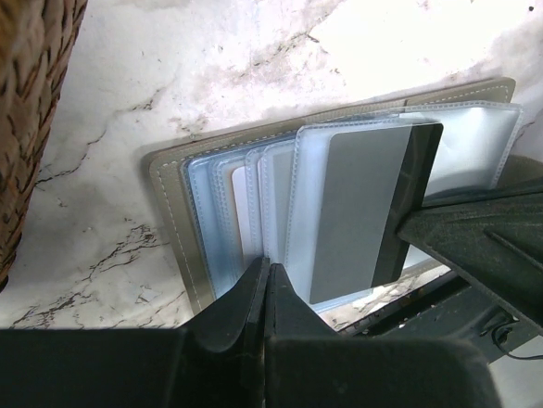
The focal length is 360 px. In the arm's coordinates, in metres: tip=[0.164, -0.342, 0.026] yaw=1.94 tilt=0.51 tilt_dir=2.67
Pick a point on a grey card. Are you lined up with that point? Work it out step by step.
Grey card: at (364, 163)
Going straight down, the gripper lands at: (253, 252)
Error right in the picture ≈ 0.043 m
Error up in the picture ≈ 0.040 m
Picture right, in the arm's axes = (cos(yaw), sin(yaw)) = (cos(1.94), sin(1.94)) = (-0.361, 0.933)
Picture up, in the arm's axes = (-sin(yaw), cos(yaw)) = (-0.933, -0.361)
Move = error right × picture right + error up × picture up = 0.043 × (-0.361, 0.933) + 0.040 × (-0.933, -0.361) = (-0.053, 0.026) m
Target = tip + move = (0.164, -0.342) + (-0.053, 0.026) = (0.111, -0.316) m
Distance to move = √((-0.053)² + 0.026²) = 0.059 m
Lined up (within 0.02 m)? 0.059 ≥ 0.02, so no
